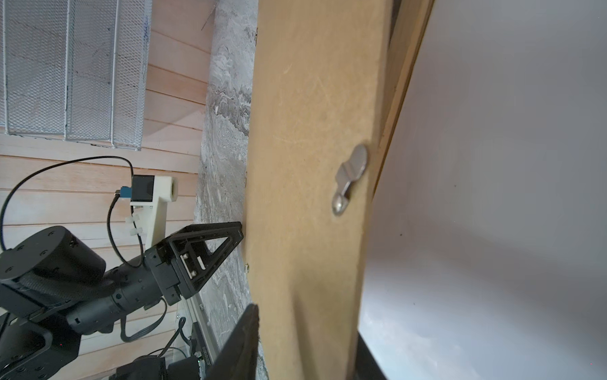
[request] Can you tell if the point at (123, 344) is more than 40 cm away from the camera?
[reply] Yes
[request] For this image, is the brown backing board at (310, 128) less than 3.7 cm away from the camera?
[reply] No
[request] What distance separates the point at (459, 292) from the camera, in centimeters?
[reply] 12.6 cm
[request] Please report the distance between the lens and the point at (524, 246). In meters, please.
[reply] 0.107 m
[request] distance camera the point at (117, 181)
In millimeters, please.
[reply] 553 mm
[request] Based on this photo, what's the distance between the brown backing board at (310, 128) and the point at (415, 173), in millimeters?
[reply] 89 mm
